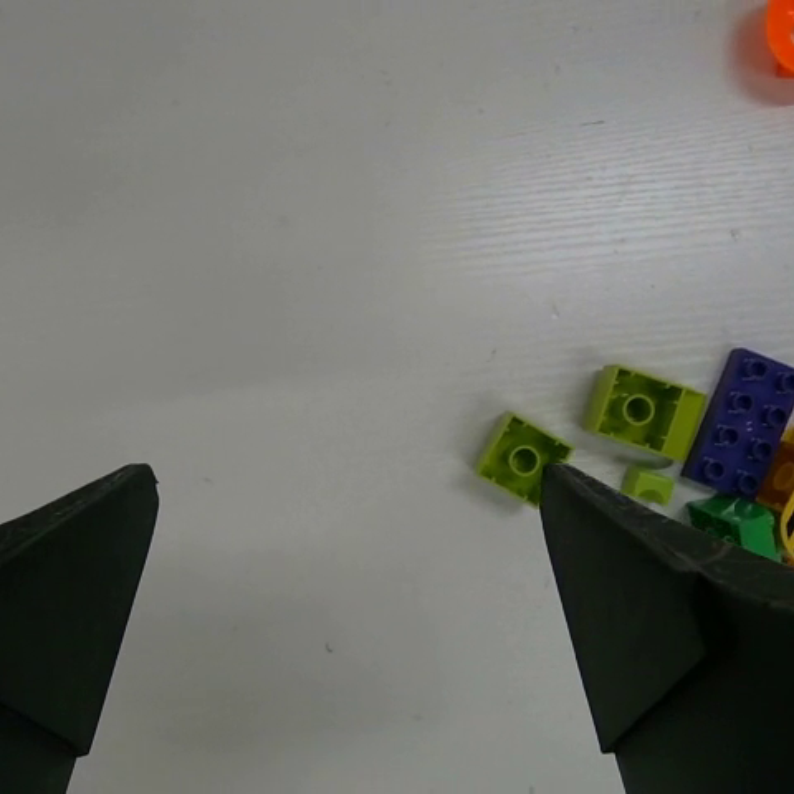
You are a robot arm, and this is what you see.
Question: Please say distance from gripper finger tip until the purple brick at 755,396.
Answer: About 225 millimetres straight-line.

